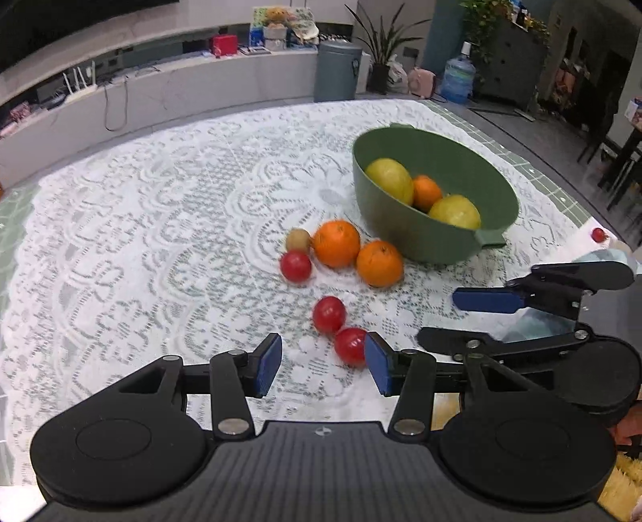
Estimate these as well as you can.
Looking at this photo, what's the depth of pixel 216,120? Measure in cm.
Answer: 49.5 centimetres
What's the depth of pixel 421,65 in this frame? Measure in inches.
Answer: 80.8 inches
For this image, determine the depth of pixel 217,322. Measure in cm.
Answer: 24.4 centimetres
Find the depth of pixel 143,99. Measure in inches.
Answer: 46.6 inches
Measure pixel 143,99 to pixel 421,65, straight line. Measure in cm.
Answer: 217.2 centimetres
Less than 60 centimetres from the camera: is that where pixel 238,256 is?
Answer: yes
